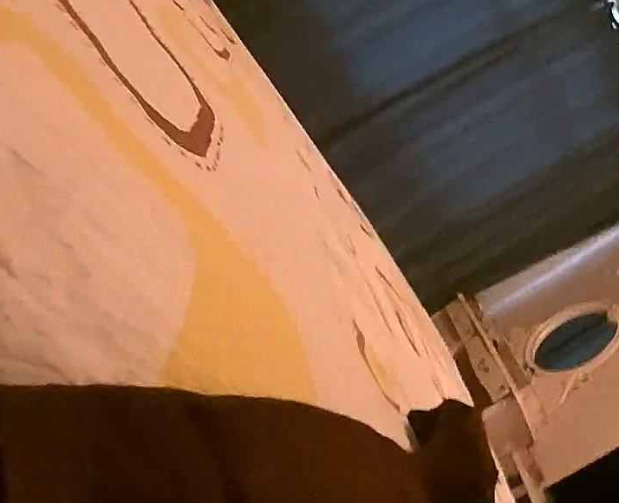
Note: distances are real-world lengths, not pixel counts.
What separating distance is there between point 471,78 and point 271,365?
3.246 metres

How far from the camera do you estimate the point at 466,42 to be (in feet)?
9.748

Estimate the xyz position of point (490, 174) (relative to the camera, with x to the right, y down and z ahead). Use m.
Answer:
(1.176, -0.533, 3.326)

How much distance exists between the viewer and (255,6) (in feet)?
8.948

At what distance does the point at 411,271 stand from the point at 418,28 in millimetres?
1562

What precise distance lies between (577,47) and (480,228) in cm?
145.3

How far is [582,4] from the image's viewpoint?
2908mm

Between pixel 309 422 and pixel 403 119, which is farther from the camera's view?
pixel 403 119

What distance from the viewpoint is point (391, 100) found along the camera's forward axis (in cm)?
306.5

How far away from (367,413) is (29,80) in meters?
0.262

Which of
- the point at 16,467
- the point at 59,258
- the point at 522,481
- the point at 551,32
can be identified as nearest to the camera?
the point at 16,467

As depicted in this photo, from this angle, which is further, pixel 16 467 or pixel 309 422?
pixel 309 422

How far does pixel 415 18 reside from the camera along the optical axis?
2.887 m

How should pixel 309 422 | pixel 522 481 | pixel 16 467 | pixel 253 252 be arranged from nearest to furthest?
1. pixel 16 467
2. pixel 309 422
3. pixel 253 252
4. pixel 522 481

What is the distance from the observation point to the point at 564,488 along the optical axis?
2.208 meters

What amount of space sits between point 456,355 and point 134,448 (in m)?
3.197

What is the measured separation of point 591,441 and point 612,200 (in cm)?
186.5

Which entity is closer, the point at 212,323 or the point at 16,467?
the point at 16,467

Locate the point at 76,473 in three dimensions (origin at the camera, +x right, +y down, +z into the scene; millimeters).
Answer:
(-45, 42, 90)

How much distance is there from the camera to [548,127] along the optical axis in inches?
127.32

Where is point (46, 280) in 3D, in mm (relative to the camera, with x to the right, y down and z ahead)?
(-58, 5, 107)

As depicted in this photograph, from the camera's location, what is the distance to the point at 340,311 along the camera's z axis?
0.418 metres

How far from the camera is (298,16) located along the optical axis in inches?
109.96
